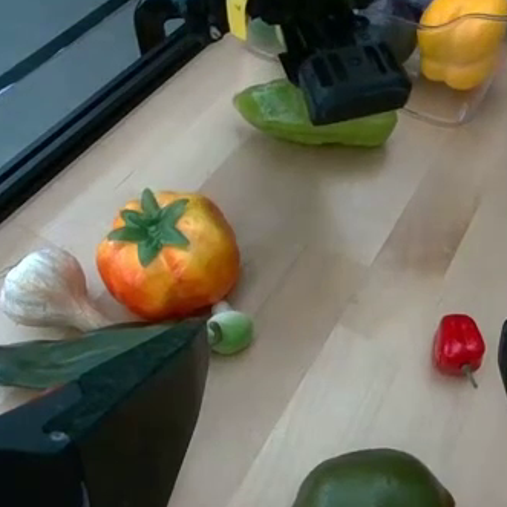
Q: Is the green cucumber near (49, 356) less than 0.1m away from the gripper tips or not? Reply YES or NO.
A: NO
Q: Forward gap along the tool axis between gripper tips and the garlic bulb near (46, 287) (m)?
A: 0.160m
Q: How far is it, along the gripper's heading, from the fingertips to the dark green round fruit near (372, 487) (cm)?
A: 7.8cm
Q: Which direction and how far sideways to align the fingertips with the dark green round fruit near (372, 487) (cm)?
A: 1.6cm to the right
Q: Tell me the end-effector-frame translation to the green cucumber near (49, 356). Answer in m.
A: 0.153m to the left; 0.087m down; 0.135m forward
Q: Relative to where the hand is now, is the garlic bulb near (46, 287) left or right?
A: left
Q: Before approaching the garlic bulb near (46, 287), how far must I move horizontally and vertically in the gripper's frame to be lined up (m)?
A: 0.162m to the left; 0.057m down
